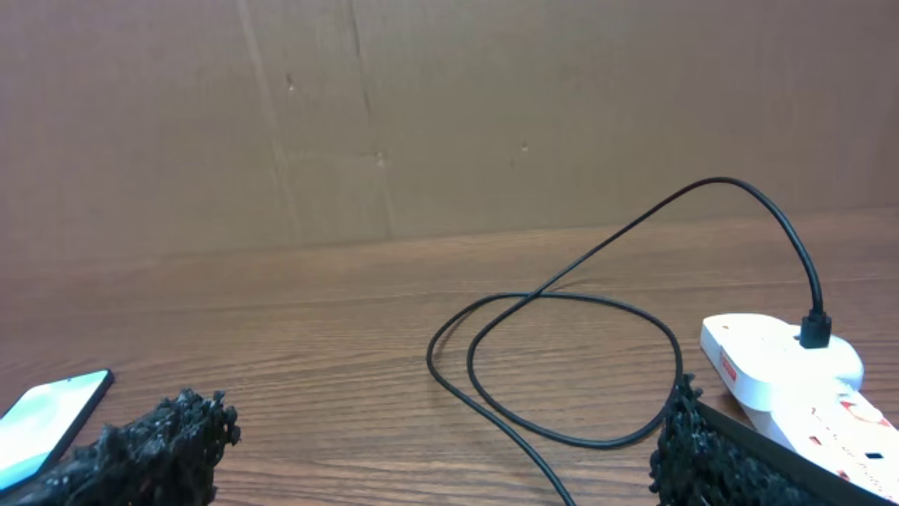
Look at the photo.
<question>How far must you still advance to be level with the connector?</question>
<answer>Approximately 0.156 meters</answer>
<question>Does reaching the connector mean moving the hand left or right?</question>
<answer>Right</answer>
